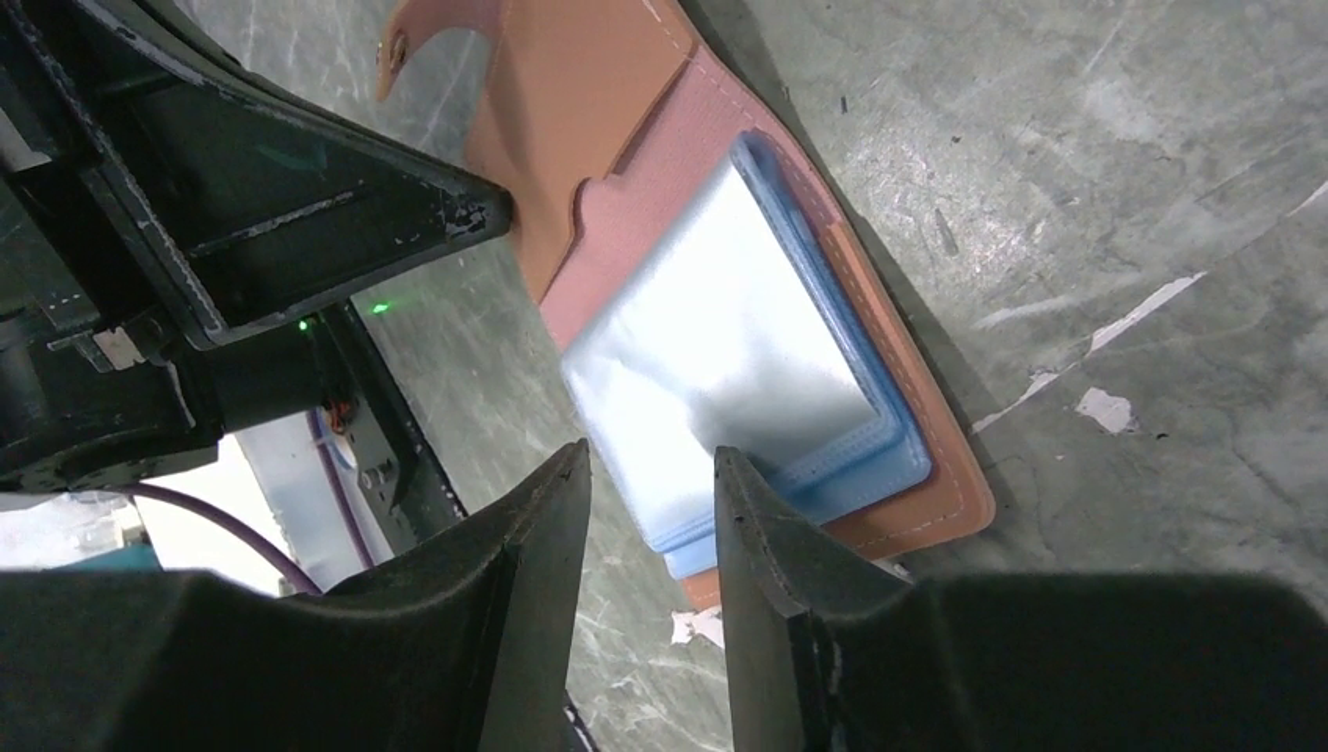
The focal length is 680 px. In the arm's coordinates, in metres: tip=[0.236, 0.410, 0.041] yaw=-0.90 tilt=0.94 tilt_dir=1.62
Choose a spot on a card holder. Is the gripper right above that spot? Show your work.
Card holder: pixel (725, 359)
Where the gripper would land: (700, 437)
Error right in the picture ≈ 0.008 m
Error up in the picture ≈ 0.021 m
Picture right, in the arm's axes = (cos(yaw), sin(yaw)) = (cos(-0.90), sin(-0.90)) = (0.622, -0.783)
Picture up, in the arm's axes = (-sin(yaw), cos(yaw)) = (0.783, 0.622)
Move = error right × picture right + error up × picture up = 0.008 × (0.622, -0.783) + 0.021 × (0.783, 0.622) = (0.021, 0.007) m
Target = tip + move = (0.236, 0.410) + (0.021, 0.007) = (0.257, 0.417) m
Length of the move = √(0.021² + 0.007²) = 0.022 m
Lined up (within 0.02 m)? 0.022 ≥ 0.02, so no
